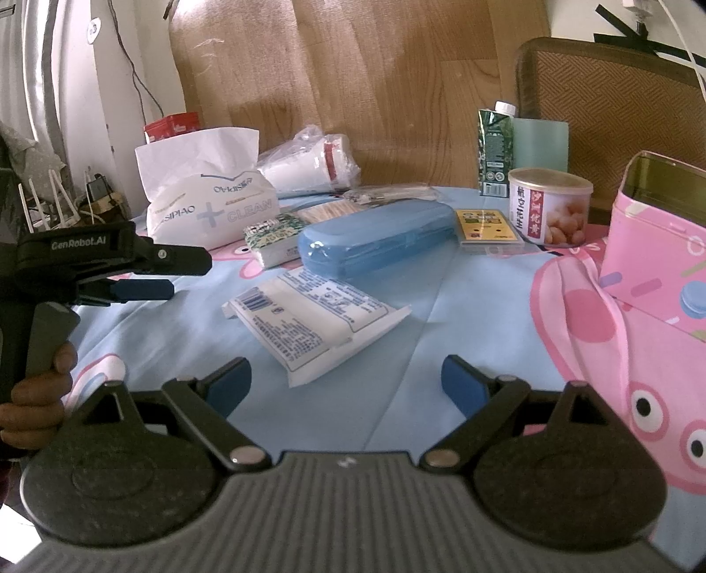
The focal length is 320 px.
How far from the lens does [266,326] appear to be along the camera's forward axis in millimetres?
182

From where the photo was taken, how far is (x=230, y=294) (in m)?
0.25

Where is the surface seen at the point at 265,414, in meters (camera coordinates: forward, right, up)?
(0.146, -0.039, -0.064)

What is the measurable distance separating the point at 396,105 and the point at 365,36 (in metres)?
0.13

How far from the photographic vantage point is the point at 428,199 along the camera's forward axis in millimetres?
388

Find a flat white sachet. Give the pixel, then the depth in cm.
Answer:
(313, 321), 18.1 cm

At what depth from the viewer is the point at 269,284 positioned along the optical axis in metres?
0.22

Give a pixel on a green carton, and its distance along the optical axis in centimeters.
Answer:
[496,147], 36.9 centimeters

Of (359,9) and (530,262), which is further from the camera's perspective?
(359,9)

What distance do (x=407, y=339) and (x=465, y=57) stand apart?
1.418 ft

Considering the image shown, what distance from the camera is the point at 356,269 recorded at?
0.724ft

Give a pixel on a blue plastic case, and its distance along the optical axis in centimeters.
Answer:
(375, 238), 22.0 centimeters

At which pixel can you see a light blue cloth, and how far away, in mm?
(441, 308), 195 mm

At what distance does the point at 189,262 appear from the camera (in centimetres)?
17.9

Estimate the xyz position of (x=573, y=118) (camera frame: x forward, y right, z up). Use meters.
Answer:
(0.330, 0.315, 0.227)

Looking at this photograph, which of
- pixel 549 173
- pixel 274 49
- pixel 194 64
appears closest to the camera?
pixel 549 173

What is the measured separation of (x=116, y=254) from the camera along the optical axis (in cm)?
13.3

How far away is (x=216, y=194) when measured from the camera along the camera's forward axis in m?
0.34

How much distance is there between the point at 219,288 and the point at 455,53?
44.5cm

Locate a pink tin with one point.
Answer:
(657, 260)

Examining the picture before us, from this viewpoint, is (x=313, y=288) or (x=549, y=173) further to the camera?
(x=549, y=173)

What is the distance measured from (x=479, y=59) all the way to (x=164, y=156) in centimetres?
43.9

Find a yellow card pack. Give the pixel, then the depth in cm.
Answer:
(487,227), 26.5 cm
